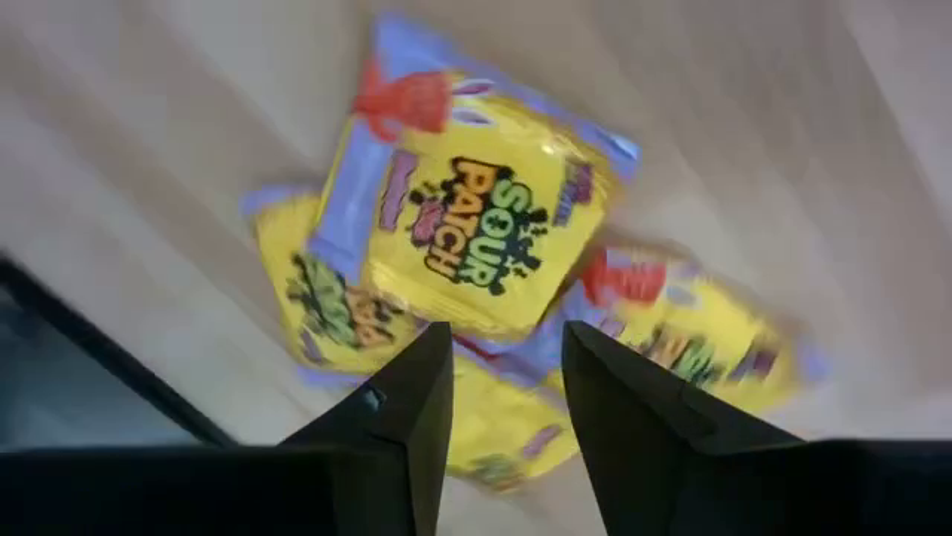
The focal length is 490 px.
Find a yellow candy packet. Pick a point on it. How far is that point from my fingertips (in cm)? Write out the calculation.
Where the fingertips would meet: pixel (522, 348), depth ≈ 10.9 cm
Yellow candy packet: pixel (478, 177), depth ≈ 13.7 cm
Ahead = object depth − fingertip depth = 13.7 − 10.9 = 2.8 cm
Right of the fingertips ≈ -1.0 cm
Down from the fingertips ≈ -4.3 cm
Total distance = √(ahead² + right² + down²) = √(2.8² + (-1.0)² + (-4.3)²) = 5.2 cm
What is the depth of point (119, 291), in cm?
19.9
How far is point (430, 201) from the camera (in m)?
0.14
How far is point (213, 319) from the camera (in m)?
0.20
